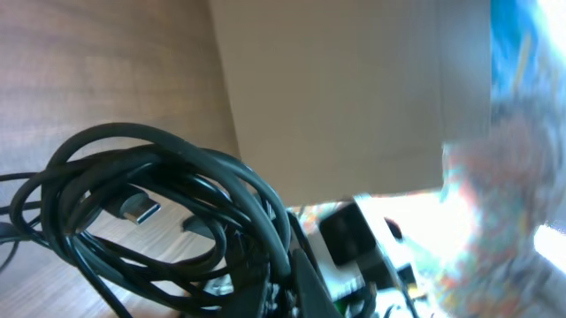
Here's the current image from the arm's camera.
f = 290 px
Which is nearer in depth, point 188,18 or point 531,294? Point 188,18 is nearer the lens.
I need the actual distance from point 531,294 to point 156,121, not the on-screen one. It comes to 336.3 centimetres.
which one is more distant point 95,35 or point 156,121 It's point 156,121.
